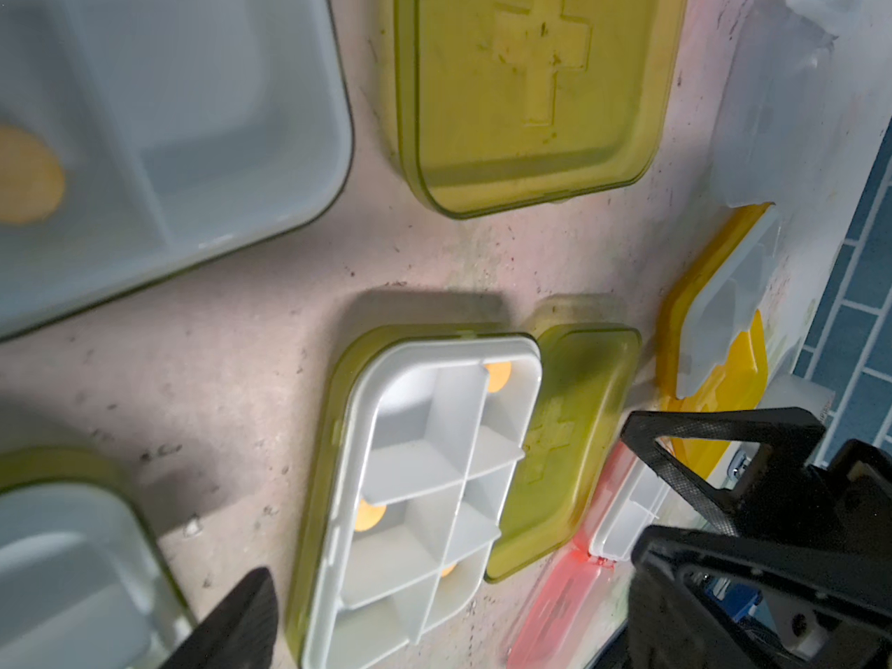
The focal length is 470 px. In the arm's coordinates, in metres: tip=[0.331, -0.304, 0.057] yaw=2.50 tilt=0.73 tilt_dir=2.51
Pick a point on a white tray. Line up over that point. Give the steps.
White tray: pixel (432, 452)
Where the gripper would land: (376, 488)
Error right in the image ~ 0.022 m
Error up in the image ~ -0.007 m (measured parallel to the ground, though from here the point appears above the landing spot)
Image right, in the arm's axes = (cos(yaw), sin(yaw)) = (cos(2.50), sin(2.50)) = (-0.801, 0.598)
Image up, in the arm's axes = (-sin(yaw), cos(yaw)) = (-0.598, -0.801)
Move = error right * image right + error up * image up = 0.022 * (-0.801, 0.598) + (-0.007) * (-0.598, -0.801) = (-0.013, 0.019) m
New position = tip + move = (0.331, -0.304) + (-0.013, 0.019) = (0.318, -0.285) m
Length of the move = sqrt((-0.013)**2 + 0.019**2) = 0.023 m
Already lined up (within 0.02 m)? 0.023 >= 0.02, so no
